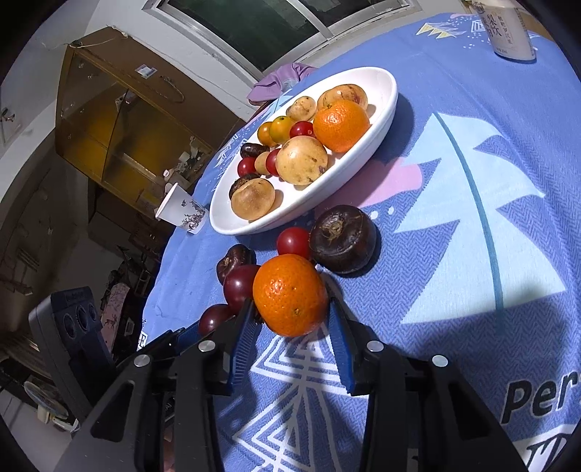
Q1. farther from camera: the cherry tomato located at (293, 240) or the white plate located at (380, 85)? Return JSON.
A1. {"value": "white plate"}

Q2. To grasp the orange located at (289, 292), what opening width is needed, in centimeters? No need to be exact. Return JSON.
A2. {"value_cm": 4}

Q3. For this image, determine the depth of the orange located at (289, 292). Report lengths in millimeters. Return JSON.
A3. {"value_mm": 105}

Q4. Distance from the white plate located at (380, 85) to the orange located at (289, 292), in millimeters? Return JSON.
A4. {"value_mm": 213}

